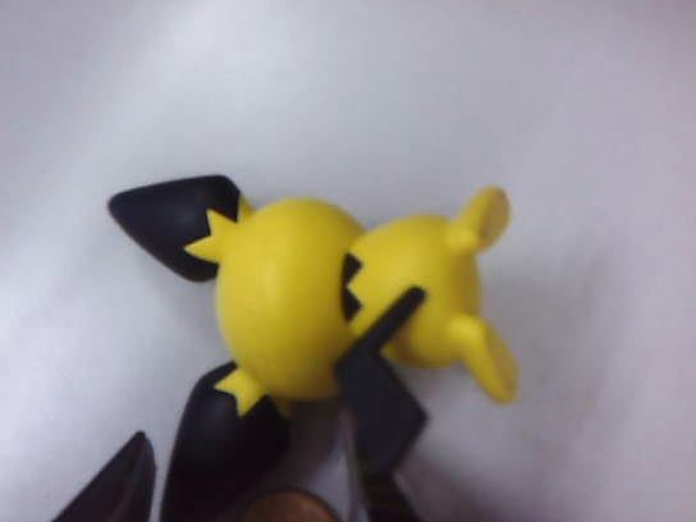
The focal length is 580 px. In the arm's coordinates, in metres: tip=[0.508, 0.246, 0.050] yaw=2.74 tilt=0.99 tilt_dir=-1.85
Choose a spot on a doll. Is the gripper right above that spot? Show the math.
Doll: at (329, 297)
Spot straight below the gripper: (249, 439)
Error right in the picture ≈ 0.016 m
Error up in the picture ≈ 0.019 m
Picture right, in the arm's axes = (cos(yaw), sin(yaw)) = (cos(2.74), sin(2.74)) = (-0.920, 0.391)
Picture up, in the arm's axes = (-sin(yaw), cos(yaw)) = (-0.391, -0.920)
Move = error right × picture right + error up × picture up = 0.016 × (-0.920, 0.391) + 0.019 × (-0.391, -0.920) = (-0.022, -0.011) m
New position = tip + move = (0.508, 0.246) + (-0.022, -0.011) = (0.486, 0.235) m
Distance to move = √((-0.022)² + (-0.011)²) = 0.025 m
Lined up (within 0.02 m)? 0.025 ≥ 0.02, so no
